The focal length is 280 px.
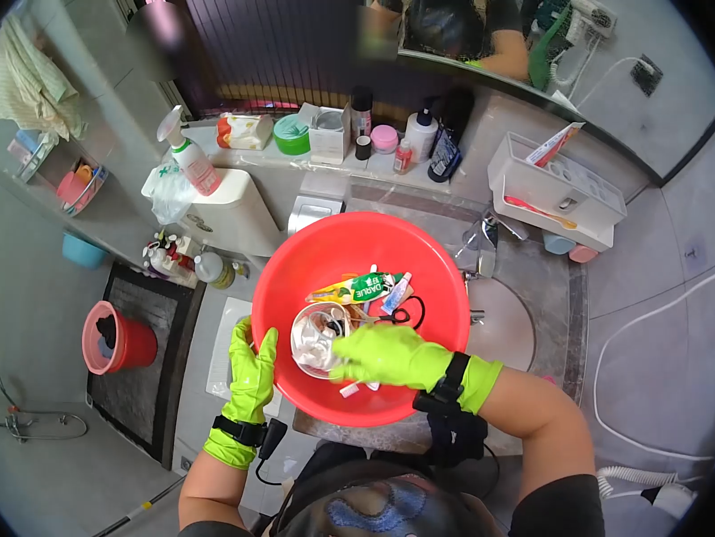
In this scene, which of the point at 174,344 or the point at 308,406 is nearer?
the point at 308,406

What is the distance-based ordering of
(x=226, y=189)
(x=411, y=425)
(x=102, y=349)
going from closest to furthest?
(x=411, y=425) → (x=226, y=189) → (x=102, y=349)

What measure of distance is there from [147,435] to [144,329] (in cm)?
65.7

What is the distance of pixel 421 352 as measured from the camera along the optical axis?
0.33 metres

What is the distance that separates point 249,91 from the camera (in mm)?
826

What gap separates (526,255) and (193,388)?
5.093 ft

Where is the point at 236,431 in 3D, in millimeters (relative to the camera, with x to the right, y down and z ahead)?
(-169, 233, 313)

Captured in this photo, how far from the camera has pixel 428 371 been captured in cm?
31.6

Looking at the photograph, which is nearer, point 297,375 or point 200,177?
point 297,375

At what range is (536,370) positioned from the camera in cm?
49.9

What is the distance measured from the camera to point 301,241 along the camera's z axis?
473 mm

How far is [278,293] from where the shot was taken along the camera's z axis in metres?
0.46

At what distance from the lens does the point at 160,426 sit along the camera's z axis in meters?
1.04

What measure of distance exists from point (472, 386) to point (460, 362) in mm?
35

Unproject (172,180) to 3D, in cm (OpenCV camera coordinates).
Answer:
(-47.3, -22.7, 56.3)

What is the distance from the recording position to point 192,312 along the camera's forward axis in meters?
1.28

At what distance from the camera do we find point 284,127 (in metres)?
0.56

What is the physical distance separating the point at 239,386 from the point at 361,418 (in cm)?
19.2

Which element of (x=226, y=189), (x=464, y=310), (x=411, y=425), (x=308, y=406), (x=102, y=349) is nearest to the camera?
(x=308, y=406)

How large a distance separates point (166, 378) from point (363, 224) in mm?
1388

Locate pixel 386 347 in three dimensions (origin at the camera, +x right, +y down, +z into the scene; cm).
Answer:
(3.8, 10.0, 33.7)

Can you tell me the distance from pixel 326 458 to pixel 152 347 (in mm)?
1285

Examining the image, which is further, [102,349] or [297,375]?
[102,349]
